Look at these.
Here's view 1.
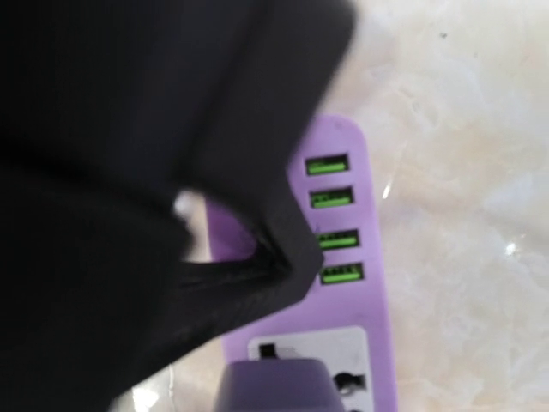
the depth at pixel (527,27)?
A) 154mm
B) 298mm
A

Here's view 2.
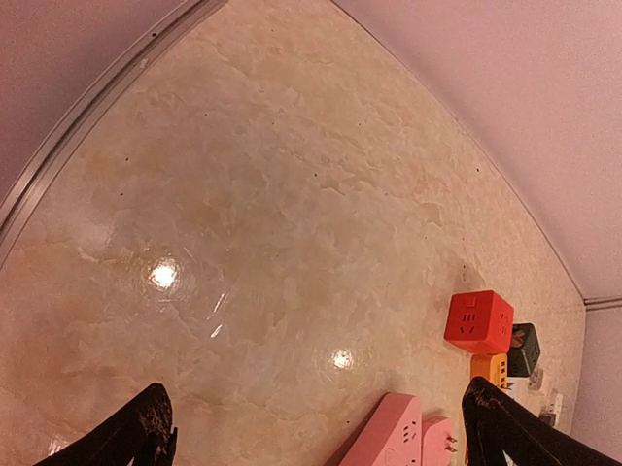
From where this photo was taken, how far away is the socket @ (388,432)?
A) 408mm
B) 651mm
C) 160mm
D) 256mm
D

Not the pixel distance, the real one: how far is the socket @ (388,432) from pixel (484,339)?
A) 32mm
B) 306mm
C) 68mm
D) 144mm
D

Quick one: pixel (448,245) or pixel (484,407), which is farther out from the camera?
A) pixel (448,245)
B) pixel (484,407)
A

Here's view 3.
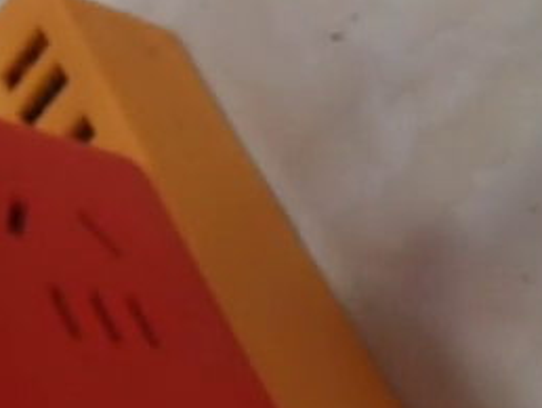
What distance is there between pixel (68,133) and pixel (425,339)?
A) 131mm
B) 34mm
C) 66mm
C

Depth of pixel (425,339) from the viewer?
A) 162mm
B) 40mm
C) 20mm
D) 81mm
A

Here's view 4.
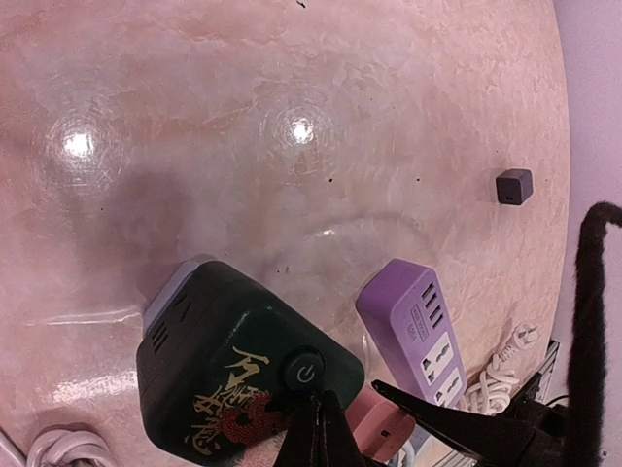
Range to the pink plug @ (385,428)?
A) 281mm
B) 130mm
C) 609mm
B

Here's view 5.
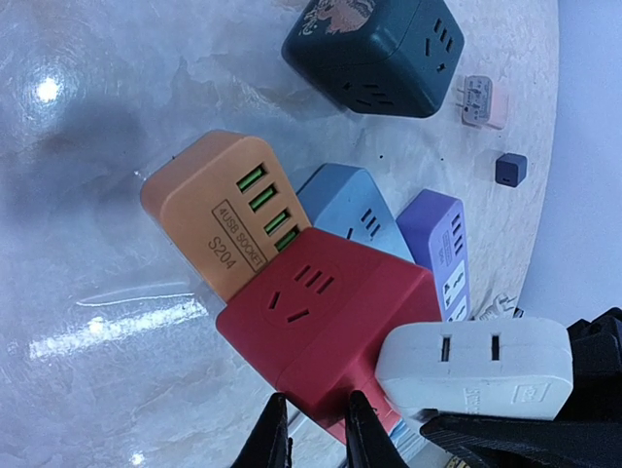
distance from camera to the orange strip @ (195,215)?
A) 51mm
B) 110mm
B

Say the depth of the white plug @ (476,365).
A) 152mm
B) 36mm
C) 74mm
C

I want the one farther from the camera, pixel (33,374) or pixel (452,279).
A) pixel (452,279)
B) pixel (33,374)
A

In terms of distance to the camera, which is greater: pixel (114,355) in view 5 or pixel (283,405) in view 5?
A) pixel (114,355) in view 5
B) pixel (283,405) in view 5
A

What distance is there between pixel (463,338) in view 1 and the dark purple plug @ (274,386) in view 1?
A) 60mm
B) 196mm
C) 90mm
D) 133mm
C

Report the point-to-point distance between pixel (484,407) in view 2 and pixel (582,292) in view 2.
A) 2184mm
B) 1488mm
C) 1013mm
C

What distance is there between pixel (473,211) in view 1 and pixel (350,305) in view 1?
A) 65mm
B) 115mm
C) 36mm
A

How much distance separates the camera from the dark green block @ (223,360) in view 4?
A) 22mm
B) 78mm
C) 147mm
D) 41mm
B

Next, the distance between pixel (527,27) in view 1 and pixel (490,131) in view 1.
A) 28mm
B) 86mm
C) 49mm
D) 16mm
C

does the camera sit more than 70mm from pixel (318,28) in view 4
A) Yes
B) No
A

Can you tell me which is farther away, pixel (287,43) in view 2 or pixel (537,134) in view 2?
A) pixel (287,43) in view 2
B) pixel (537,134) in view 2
B

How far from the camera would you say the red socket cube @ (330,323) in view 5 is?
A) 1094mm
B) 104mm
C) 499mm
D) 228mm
B

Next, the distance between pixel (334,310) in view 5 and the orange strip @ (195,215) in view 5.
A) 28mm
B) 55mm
B

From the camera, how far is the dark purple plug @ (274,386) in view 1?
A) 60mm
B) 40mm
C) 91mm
C

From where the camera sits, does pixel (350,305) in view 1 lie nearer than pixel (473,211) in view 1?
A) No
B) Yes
B

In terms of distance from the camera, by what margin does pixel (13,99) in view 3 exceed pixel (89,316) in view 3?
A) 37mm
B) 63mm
B

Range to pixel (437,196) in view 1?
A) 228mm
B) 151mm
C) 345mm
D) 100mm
B

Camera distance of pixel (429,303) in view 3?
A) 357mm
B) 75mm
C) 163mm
C

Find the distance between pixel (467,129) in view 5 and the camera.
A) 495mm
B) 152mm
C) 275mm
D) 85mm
C

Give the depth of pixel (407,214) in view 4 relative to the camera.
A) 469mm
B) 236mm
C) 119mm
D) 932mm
B

